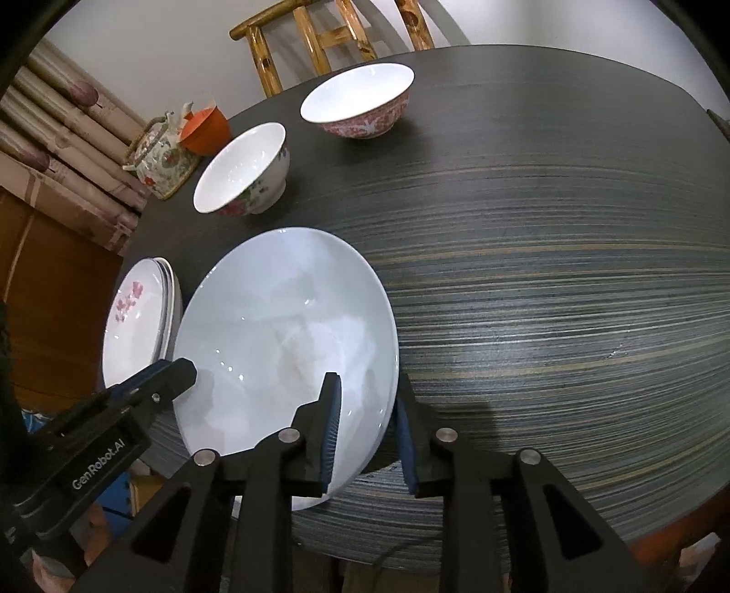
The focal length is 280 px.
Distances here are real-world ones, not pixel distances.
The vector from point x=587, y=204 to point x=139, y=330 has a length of 46.9 cm.
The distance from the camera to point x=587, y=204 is 14.9 cm.
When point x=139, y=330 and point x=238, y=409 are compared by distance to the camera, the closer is point x=238, y=409.
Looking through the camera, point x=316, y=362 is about 16.0 cm away.
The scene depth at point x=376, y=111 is 18.6 cm.
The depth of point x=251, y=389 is 16.4 cm.
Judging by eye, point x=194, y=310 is 15.9 cm from the camera.
